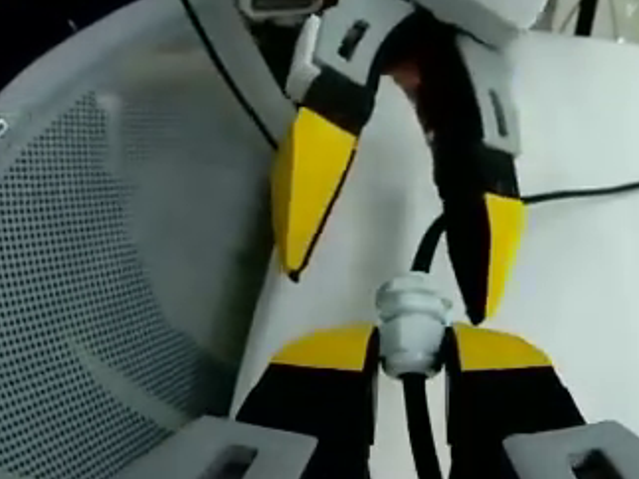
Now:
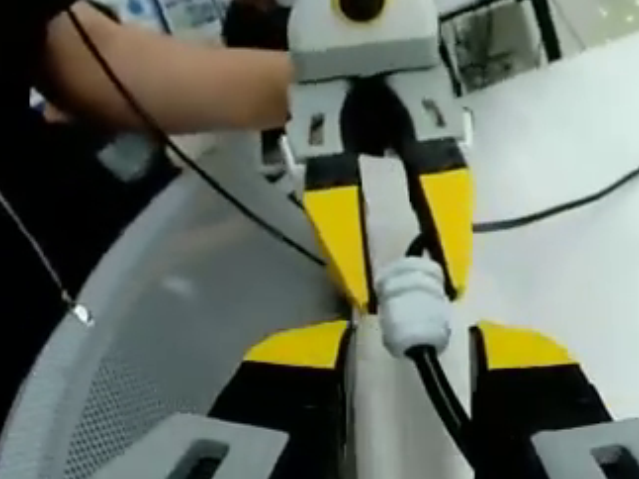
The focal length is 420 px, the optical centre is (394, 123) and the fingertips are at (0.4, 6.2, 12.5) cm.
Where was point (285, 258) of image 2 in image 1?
[231, 112]
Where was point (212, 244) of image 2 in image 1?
[162, 73]
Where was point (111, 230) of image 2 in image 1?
[59, 26]
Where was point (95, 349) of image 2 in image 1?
[0, 160]
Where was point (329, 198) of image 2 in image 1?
[326, 132]
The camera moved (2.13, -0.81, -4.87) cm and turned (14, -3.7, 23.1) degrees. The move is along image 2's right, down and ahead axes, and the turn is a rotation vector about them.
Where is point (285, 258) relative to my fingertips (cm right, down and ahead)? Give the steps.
In image 1: (231, 112)
Lens distortion: too large to triangulate
Depth ≈ 34.3 cm
Right of the camera ≈ -9.4 cm
Down from the camera ≈ 11.7 cm
From the fingertips = (right, down, depth) - fingertips = (-9.4, 11.7, 34.3) - (0.4, 6.2, 12.5) = (-9.8, 5.5, 21.8) cm
Is that point where the fingertips would close? no
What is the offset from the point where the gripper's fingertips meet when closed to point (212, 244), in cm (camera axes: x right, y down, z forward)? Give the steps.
In image 1: (162, 73)
Lens distortion: too large to triangulate
Depth ≈ 30.1 cm
Right of the camera ≈ -14.4 cm
Down from the camera ≈ 9.6 cm
From the fingertips = (right, down, depth) - fingertips = (-14.4, 9.6, 30.1) - (0.4, 6.2, 12.5) = (-14.8, 3.4, 17.6) cm
Is that point where the fingertips would close? no
